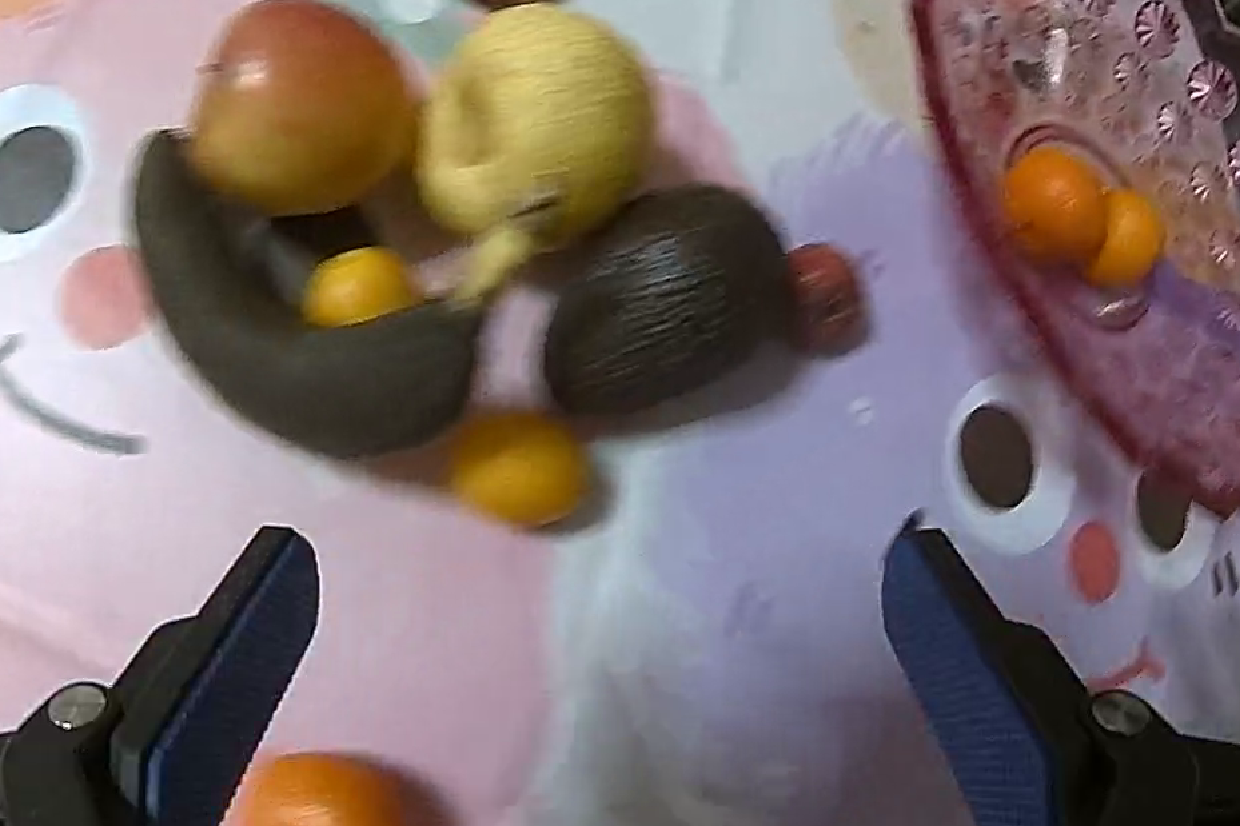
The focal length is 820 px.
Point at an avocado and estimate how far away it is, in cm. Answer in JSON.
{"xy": [680, 288], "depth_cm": 21.4}
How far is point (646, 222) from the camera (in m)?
0.22
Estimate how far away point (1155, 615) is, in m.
0.27
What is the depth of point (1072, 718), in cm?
6.9
